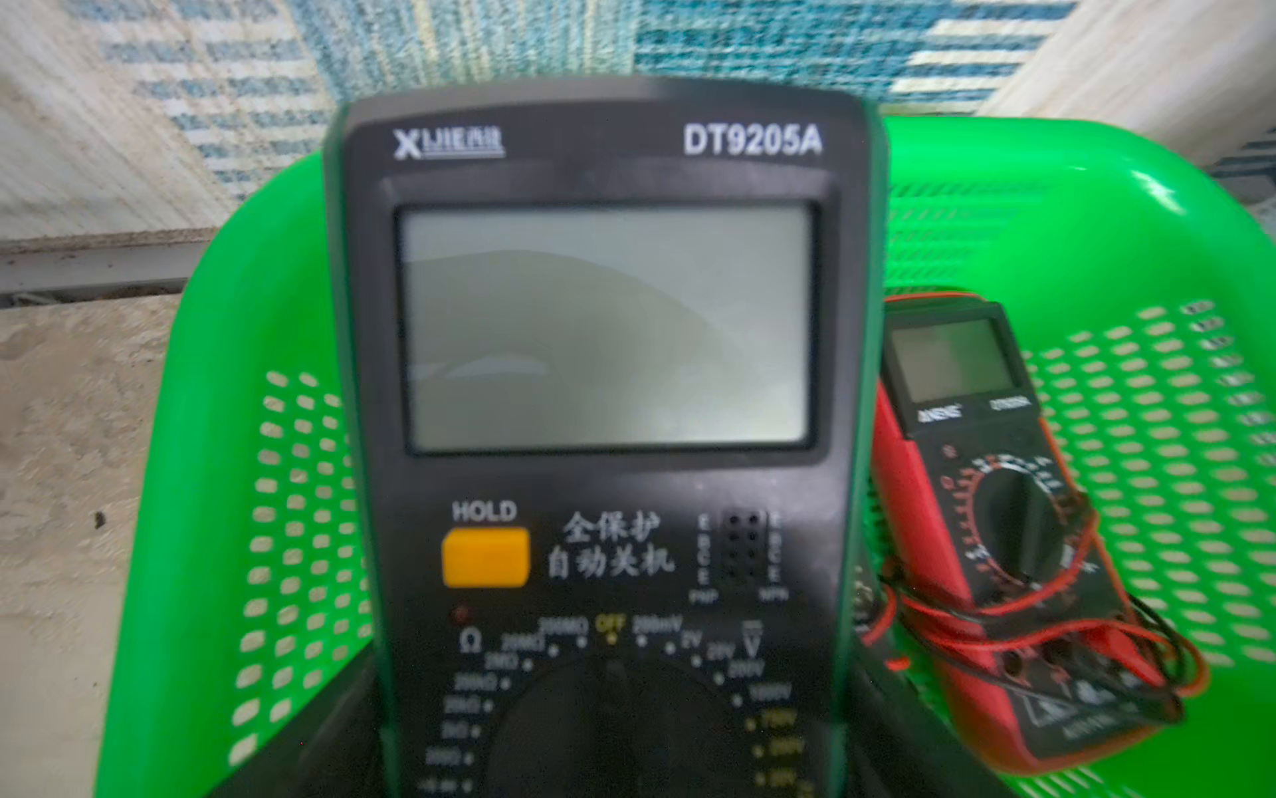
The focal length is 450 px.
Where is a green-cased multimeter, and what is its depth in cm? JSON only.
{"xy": [600, 414], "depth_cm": 6.6}
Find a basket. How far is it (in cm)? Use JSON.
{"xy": [1138, 228], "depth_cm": 17.1}
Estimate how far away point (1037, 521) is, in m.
0.18
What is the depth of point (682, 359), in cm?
6.6
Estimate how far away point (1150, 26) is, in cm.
20.7
